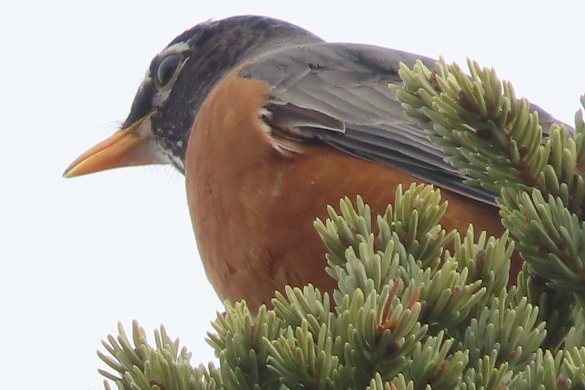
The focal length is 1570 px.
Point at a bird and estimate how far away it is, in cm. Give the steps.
Pixel: (279, 145)
Endpoints: (126, 121), (495, 200)
Size in the image = √((495 - 126)² + (200 - 121)²) = 377 px
Actual size ≈ 10.2 cm
Distance = focal length · actual size / size in the image = 1570 · 10.2 / 377 = 42.5 cm
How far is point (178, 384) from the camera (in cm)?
26.6
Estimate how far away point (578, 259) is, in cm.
27.5
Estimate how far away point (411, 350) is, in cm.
26.0
